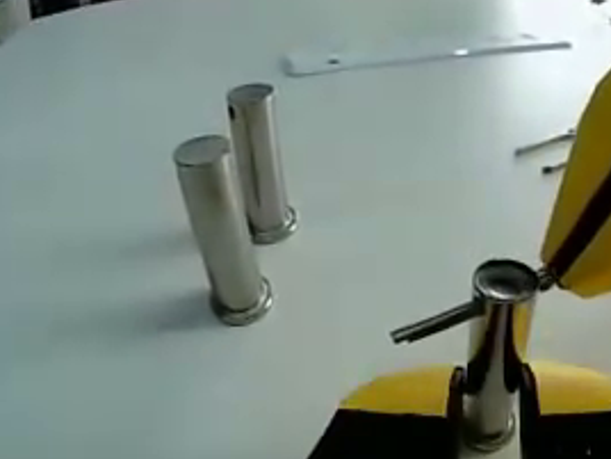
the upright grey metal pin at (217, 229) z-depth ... 6 inches.
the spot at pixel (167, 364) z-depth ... 6 inches.
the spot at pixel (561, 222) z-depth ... 4 inches.
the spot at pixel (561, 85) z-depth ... 13 inches.
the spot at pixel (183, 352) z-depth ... 7 inches.
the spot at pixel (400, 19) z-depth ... 21 inches.
